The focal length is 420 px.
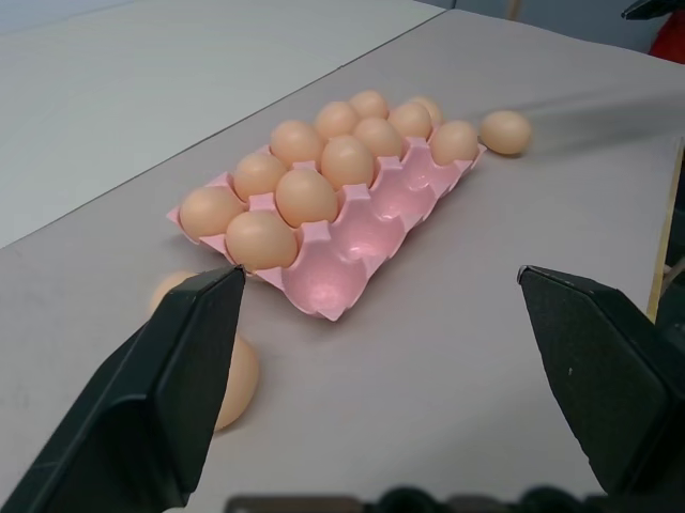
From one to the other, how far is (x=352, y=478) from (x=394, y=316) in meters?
0.09

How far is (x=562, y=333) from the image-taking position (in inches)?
3.36

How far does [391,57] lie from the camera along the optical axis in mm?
529

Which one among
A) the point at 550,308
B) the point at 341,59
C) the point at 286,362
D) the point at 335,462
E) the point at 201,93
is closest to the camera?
the point at 550,308

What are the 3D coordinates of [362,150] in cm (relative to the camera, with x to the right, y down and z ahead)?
(1.4, -7.7, 29.8)

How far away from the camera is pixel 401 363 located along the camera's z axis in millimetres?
225

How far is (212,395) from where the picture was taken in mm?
80

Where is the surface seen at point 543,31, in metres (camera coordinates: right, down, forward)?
(0.309, -0.354, 0.645)

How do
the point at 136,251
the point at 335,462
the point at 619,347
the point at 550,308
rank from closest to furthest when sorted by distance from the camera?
the point at 619,347 → the point at 550,308 → the point at 335,462 → the point at 136,251

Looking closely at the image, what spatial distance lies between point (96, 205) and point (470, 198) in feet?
0.92

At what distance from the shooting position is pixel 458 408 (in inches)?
8.08

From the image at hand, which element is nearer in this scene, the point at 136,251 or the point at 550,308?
the point at 550,308

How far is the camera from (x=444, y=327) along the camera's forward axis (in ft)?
0.80

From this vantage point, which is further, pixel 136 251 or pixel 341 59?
pixel 341 59

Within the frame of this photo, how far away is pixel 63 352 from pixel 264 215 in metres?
0.13

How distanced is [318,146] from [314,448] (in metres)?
0.20

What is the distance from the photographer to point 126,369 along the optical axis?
0.204 ft

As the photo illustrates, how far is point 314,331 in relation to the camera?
0.781 feet

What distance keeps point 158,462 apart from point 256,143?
0.34m

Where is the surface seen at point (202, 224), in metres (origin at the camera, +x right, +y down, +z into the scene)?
(-0.083, -0.021, 0.252)

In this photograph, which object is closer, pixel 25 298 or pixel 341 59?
pixel 25 298

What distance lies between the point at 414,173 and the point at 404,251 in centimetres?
6.2

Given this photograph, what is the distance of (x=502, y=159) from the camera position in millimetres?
374
